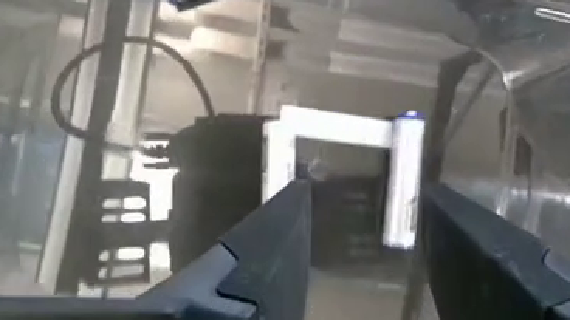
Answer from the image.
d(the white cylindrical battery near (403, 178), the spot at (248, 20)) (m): 0.08
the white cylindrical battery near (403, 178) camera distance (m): 0.18
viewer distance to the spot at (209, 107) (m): 0.18
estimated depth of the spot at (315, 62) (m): 0.18
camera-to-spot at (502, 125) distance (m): 0.19
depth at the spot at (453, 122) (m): 0.19
